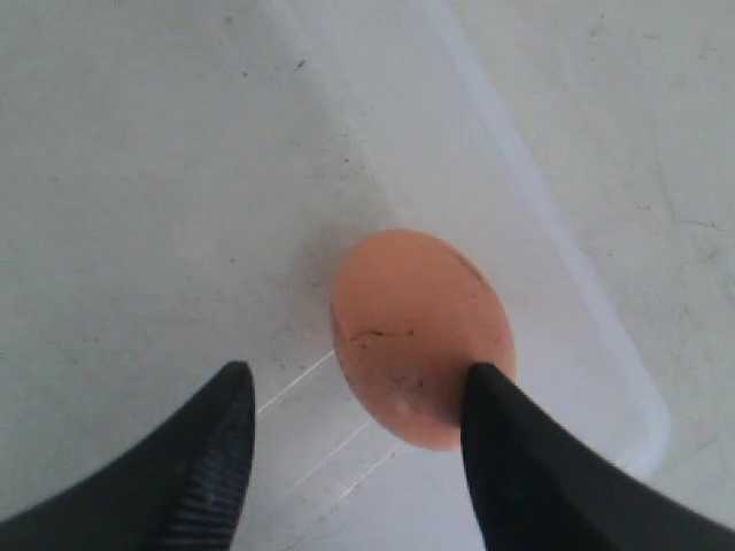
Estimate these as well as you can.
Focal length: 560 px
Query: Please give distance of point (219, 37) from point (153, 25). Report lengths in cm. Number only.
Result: 1.6
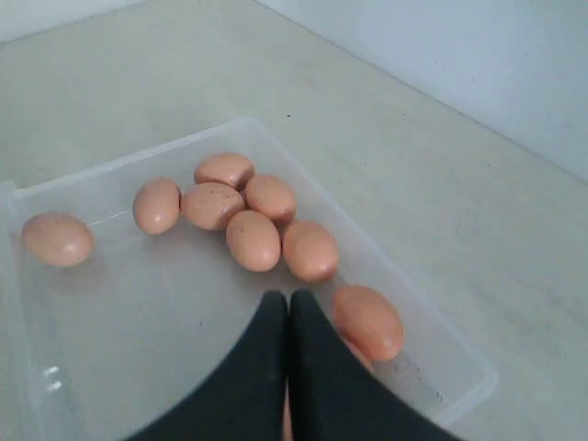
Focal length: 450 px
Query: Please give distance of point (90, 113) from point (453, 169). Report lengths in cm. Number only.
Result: 44.3
